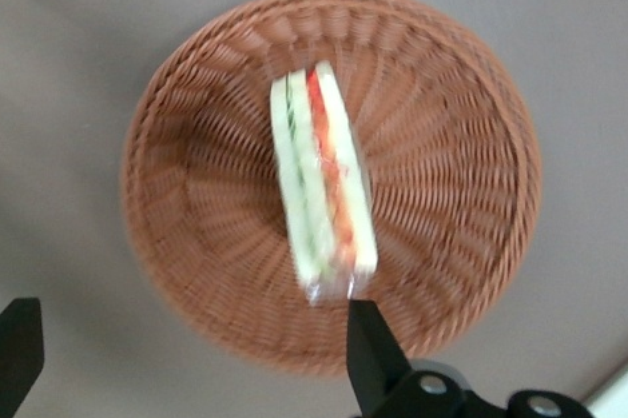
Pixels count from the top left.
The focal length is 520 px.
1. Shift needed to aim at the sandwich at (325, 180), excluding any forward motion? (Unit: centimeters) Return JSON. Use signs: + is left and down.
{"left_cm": -6.7, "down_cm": -0.1}
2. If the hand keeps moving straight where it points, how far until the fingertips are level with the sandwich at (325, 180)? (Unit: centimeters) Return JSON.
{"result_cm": 15.7}
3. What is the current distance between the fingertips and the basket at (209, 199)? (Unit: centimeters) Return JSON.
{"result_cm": 25.4}
